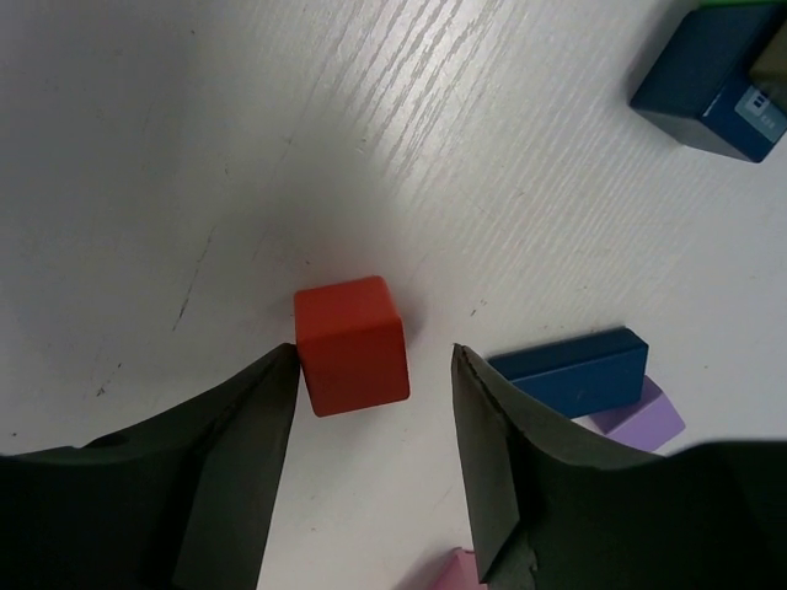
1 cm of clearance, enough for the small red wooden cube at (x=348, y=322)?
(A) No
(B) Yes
(A) No

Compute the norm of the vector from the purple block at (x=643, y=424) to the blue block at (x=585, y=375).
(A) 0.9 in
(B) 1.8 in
(B) 1.8 in

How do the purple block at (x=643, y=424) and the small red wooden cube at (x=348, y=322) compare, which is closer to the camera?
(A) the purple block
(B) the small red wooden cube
(B) the small red wooden cube

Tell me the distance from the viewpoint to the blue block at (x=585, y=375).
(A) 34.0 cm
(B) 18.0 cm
(B) 18.0 cm

